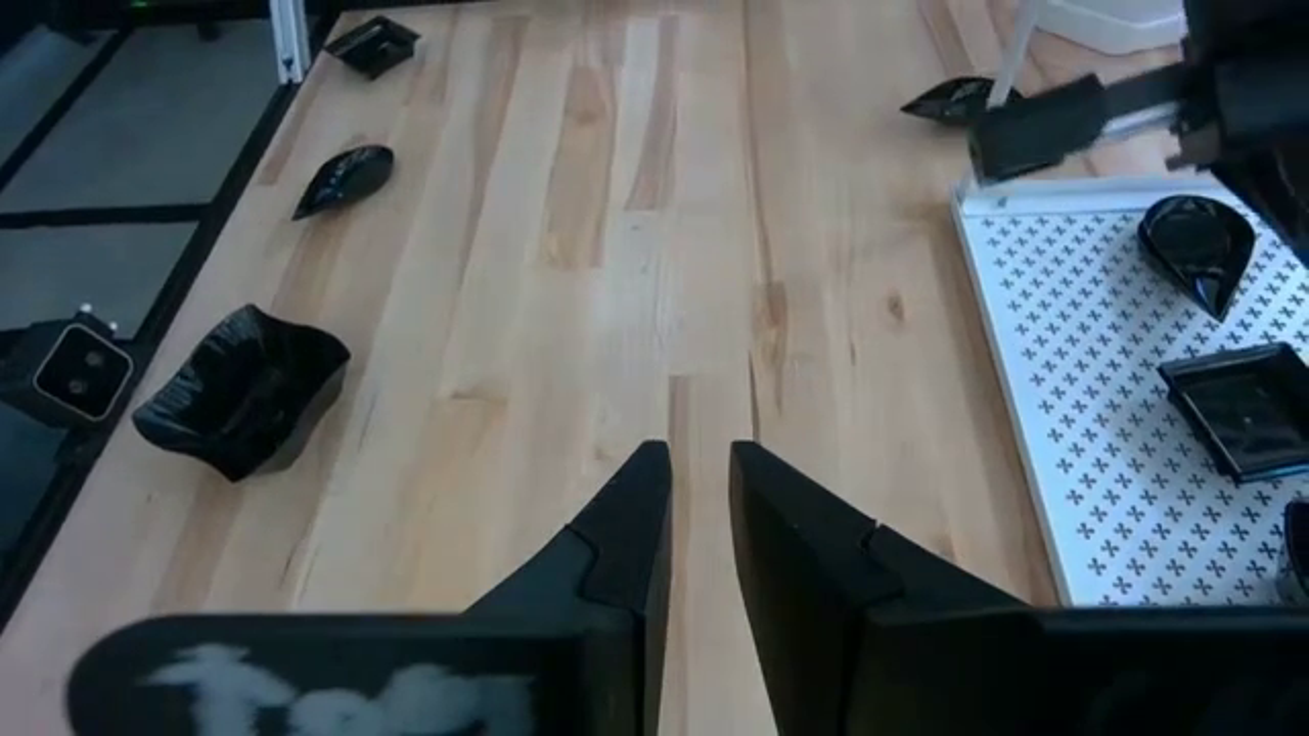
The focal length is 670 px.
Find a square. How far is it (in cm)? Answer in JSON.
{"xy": [1238, 409], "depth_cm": 30.8}
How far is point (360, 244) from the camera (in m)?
0.445
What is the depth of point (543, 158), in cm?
47.7
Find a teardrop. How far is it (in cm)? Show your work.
Location: (1197, 236)
Opposite edges: (1153, 207), (1240, 278)
Apparent size = √((1240 - 1153)² + (278 - 207)²) = 112 px
True size ≈ 5.9 cm
Depth = focal length · true size / apparent size = 670 · 5.9 / 112 = 35.3 cm
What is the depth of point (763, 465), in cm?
9.5
